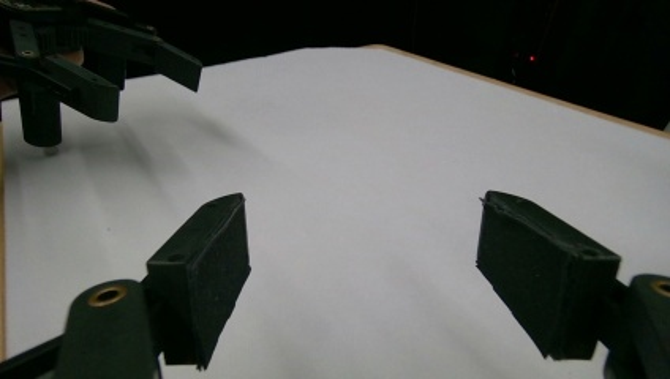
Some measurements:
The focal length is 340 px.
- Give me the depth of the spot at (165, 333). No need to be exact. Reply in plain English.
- The camera sees the spot at (165, 333) at a depth of 7 centimeters.
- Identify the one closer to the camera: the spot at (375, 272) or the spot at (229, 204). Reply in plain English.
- Looking at the spot at (375, 272) and the spot at (229, 204), what sits nearer the lens is the spot at (229, 204).
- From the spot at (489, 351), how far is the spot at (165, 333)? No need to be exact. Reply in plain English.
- The spot at (489, 351) and the spot at (165, 333) are 15 centimeters apart.
